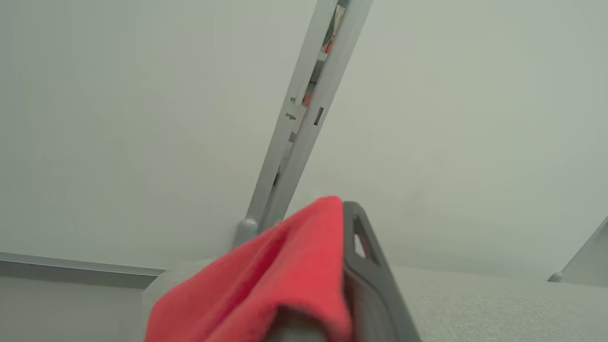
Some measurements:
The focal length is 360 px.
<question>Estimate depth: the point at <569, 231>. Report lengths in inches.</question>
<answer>38.9 inches.</answer>
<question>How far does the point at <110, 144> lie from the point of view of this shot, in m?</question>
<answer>0.623 meters.</answer>
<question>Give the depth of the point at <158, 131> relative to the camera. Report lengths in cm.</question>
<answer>63.0 centimeters.</answer>
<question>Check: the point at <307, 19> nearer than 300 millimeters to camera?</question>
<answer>No.</answer>
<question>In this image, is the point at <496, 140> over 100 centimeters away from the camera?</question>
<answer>No.</answer>
